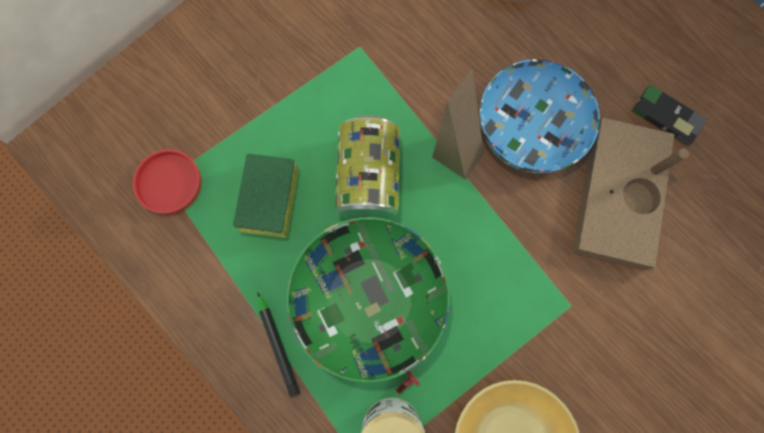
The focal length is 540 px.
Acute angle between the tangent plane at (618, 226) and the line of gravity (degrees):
90
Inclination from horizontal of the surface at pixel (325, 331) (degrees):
44
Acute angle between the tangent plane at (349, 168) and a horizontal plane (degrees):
34
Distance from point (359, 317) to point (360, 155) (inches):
7
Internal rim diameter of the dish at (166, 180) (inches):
3
